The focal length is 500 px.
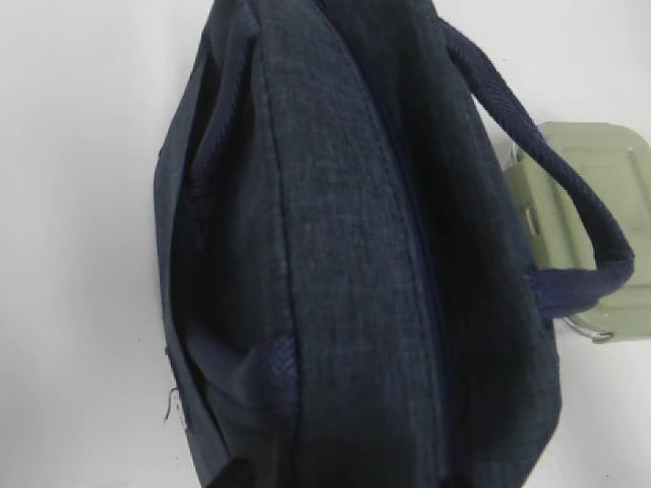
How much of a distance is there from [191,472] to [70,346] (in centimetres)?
10.5

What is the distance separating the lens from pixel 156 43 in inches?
14.84

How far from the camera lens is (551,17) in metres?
0.46

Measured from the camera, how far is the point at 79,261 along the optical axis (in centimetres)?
32.1

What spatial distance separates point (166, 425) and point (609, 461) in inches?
11.57

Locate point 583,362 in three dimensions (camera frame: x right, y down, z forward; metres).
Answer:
(0.181, 0.094, 0.354)

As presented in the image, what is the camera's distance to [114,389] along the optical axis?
0.991 feet

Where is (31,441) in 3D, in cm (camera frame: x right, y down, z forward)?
(-16.8, 12.2, 28.7)

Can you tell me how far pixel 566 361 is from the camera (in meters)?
0.35

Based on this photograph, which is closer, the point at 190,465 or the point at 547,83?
the point at 190,465

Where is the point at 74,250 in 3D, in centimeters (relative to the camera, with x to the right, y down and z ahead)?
(-16.0, 1.5, 32.2)

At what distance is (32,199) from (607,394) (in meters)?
0.41

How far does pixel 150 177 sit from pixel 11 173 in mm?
86

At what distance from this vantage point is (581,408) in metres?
0.35

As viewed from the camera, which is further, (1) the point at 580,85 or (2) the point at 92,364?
(1) the point at 580,85

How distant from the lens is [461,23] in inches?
16.88

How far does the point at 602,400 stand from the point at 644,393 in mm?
33

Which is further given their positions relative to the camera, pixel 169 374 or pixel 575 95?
pixel 575 95

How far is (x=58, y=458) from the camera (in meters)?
0.29

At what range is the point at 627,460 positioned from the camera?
345 millimetres

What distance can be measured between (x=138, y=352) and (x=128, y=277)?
48mm
